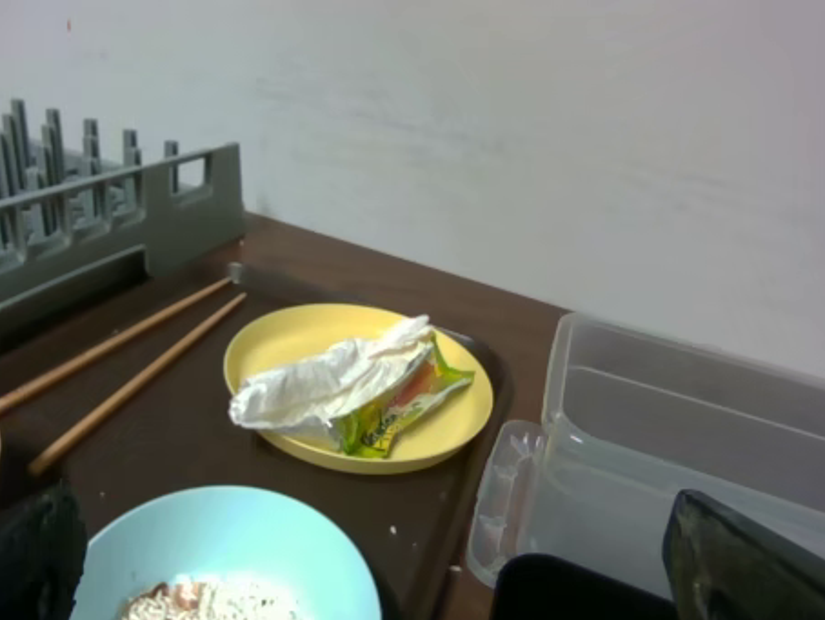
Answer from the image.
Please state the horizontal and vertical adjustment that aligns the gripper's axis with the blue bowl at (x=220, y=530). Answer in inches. left: 2.7, then down: 4.9
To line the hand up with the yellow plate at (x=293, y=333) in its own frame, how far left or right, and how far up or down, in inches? left: 2.3, then down: 4.9
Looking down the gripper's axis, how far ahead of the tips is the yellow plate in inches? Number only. 13.3
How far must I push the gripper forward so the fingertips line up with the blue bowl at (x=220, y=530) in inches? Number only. 5.2
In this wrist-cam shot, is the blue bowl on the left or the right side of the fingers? left
